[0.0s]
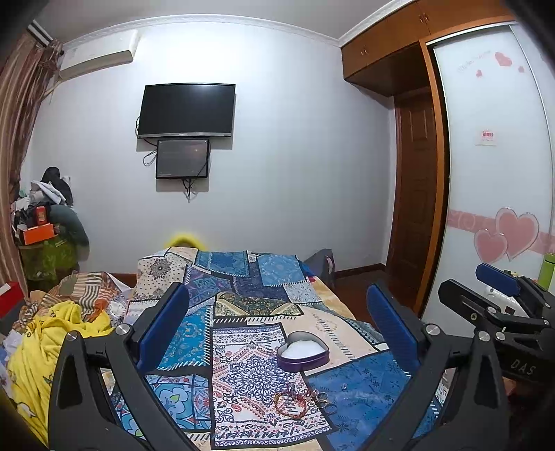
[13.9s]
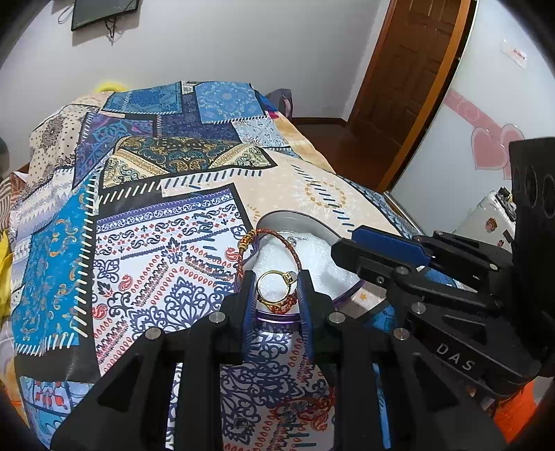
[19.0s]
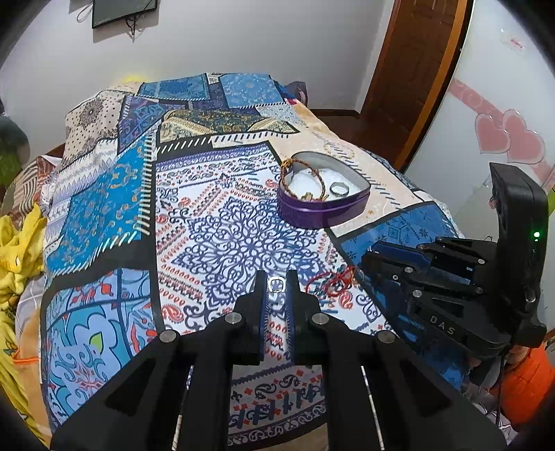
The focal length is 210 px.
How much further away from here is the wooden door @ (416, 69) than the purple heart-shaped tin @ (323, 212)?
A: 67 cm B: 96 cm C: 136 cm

B

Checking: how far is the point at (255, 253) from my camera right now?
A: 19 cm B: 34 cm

A

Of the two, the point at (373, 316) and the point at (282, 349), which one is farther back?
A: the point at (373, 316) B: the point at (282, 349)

A

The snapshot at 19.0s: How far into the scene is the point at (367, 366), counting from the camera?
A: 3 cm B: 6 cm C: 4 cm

B

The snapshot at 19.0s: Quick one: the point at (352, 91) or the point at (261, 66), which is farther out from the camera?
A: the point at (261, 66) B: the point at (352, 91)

B

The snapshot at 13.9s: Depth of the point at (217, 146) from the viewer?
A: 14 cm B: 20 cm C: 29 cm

C

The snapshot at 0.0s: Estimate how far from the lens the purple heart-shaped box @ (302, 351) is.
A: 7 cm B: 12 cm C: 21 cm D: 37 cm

D

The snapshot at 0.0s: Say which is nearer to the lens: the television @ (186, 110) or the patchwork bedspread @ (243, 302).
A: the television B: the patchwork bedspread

B

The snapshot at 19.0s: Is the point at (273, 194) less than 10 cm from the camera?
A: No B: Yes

A

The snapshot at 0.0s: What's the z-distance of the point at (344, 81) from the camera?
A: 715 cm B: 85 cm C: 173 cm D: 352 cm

C

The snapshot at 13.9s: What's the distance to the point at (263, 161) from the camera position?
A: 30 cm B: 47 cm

A

